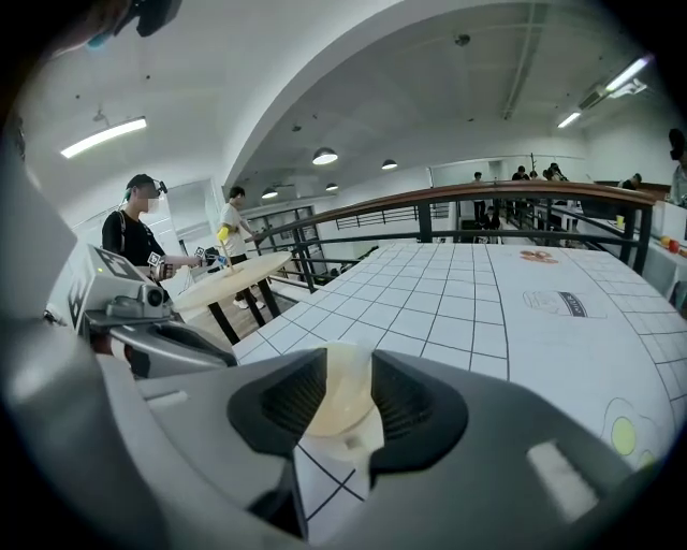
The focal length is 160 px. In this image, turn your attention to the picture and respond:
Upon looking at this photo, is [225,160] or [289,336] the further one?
[225,160]

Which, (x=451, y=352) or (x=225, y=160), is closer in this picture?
(x=451, y=352)

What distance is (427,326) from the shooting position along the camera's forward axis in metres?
0.24

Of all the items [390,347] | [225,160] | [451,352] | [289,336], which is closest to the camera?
[451,352]

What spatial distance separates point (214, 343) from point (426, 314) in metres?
0.31

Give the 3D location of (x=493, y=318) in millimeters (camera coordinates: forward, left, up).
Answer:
(209, -245, -80)

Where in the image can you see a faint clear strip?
(361,360)

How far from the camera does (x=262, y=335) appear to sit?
312 mm

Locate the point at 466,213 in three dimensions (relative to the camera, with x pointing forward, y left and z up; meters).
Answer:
(4.640, -4.131, 1.970)

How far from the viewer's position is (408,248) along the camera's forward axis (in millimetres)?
643

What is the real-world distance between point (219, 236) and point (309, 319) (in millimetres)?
1048

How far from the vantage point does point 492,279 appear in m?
0.30

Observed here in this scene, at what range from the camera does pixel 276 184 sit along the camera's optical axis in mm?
4817

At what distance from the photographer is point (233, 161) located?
1.86 metres

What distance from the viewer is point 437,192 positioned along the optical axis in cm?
67.7

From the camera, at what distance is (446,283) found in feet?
1.14

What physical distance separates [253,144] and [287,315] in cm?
231.5

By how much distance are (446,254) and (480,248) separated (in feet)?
0.45

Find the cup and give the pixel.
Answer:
[340,400]
